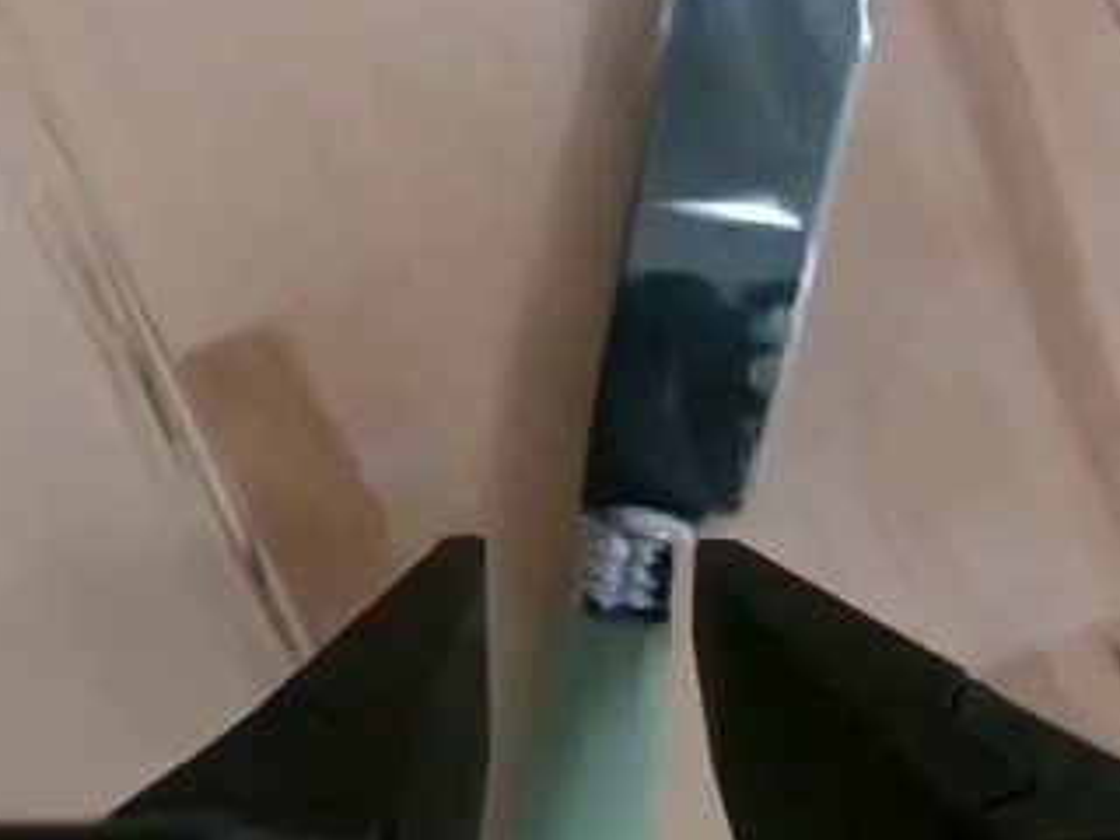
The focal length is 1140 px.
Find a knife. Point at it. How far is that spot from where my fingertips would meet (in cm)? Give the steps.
Where the fingertips would meet: pixel (608, 576), depth ≈ 10.9 cm
Knife: pixel (768, 1), depth ≈ 10.4 cm
Forward = object depth - fingertip depth = 10.4 - 10.9 = -0.5 cm
Right of the fingertips ≈ 1.4 cm
Down from the fingertips ≈ -5.4 cm
Distance = √(forward² + right² + down²) = √((-0.5)² + 1.4² + (-5.4)²) = 5.6 cm
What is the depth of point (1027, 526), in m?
0.118
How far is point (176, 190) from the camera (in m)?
0.114
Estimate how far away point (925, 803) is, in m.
0.061
